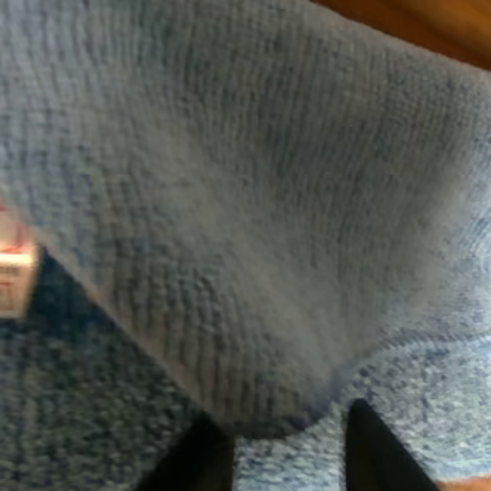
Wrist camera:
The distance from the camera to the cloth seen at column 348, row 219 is 0.106 metres.
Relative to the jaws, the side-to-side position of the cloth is 0.015 metres to the right.
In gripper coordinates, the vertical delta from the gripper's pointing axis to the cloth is 0.032 metres up.
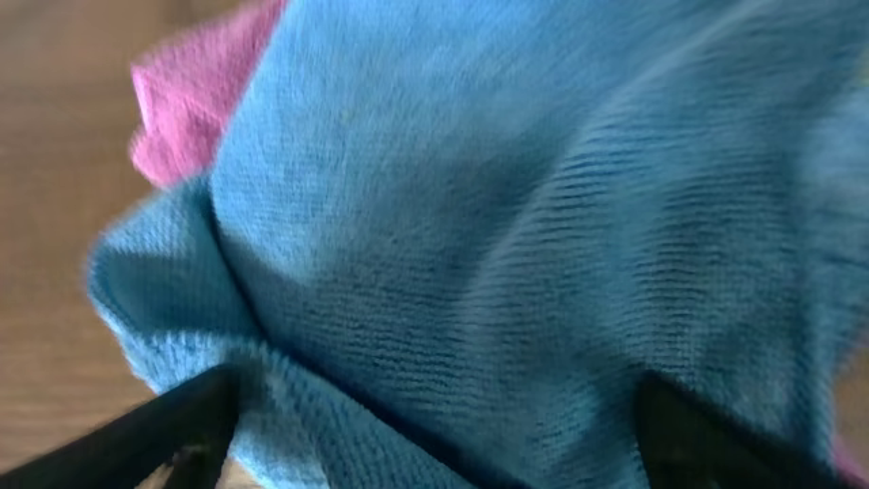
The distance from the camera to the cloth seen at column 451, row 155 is 0.102 metres.
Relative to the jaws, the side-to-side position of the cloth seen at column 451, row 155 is 0.005 metres to the right.
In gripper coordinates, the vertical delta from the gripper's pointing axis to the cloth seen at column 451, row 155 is 0.047 metres up.
